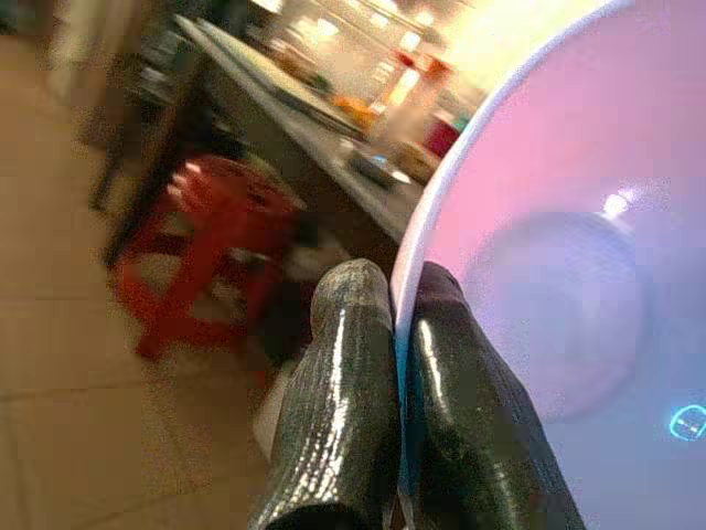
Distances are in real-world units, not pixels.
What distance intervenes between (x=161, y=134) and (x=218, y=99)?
0.23 meters

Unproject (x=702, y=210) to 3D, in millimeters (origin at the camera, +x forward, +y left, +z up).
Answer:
(131, -103, 14)

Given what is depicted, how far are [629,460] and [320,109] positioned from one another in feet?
2.85

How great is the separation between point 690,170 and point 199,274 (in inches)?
38.79

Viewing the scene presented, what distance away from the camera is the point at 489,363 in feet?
0.22

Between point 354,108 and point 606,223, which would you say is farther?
point 354,108

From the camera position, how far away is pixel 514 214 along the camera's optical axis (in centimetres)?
12.8

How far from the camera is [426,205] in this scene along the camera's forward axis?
0.251ft

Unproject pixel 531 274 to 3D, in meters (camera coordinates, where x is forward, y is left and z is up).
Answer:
(0.133, -0.053, -0.005)

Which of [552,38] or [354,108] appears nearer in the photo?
[552,38]

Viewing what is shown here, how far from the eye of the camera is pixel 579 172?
127 millimetres

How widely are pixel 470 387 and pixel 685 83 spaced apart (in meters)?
0.10

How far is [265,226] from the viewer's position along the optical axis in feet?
3.35

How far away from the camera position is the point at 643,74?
0.342ft

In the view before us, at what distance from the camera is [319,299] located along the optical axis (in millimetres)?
78

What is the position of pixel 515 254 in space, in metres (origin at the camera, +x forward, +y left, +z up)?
(0.131, -0.048, 0.001)

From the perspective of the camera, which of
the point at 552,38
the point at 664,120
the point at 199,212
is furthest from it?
the point at 199,212

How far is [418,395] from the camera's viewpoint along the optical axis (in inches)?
2.55

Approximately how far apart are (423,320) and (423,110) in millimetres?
985

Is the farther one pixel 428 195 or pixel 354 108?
pixel 354 108

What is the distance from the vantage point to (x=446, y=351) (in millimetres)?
67

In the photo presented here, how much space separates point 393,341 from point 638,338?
11.2 cm

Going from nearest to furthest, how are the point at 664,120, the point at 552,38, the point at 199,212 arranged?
the point at 552,38, the point at 664,120, the point at 199,212
